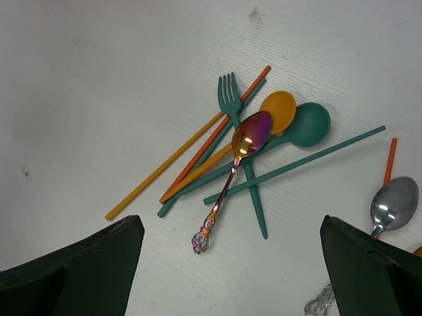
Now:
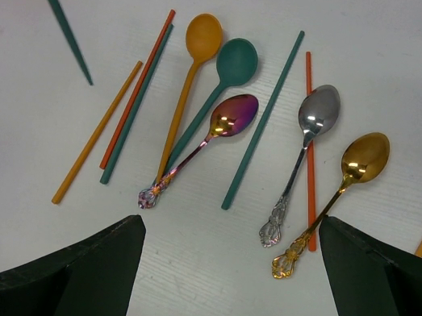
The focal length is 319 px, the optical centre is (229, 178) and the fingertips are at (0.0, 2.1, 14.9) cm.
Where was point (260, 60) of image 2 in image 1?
[333, 126]
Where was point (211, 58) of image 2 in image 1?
[282, 130]
